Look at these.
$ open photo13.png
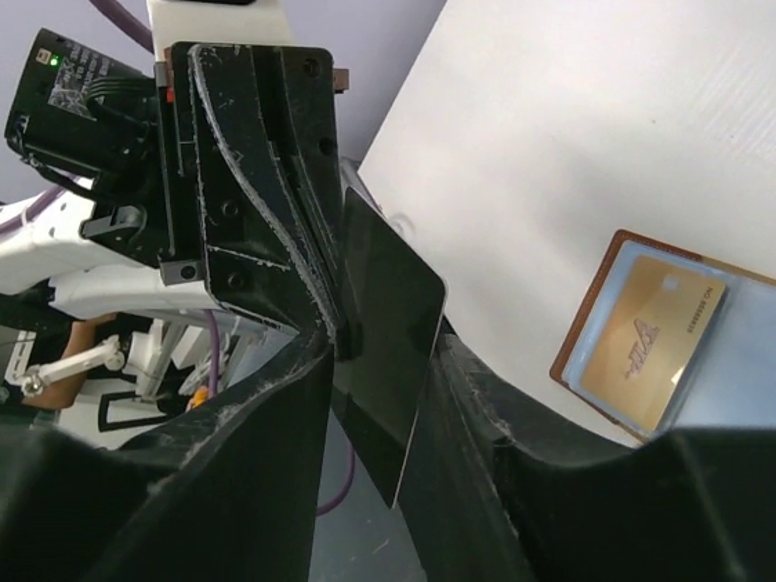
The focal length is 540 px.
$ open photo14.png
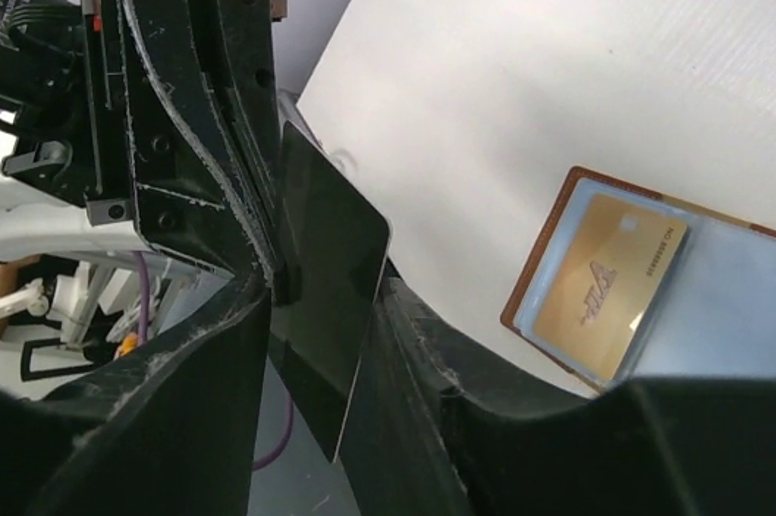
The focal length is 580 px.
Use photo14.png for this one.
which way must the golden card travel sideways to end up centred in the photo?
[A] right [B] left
[B] left
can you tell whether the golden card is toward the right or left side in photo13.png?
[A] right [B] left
[A] right
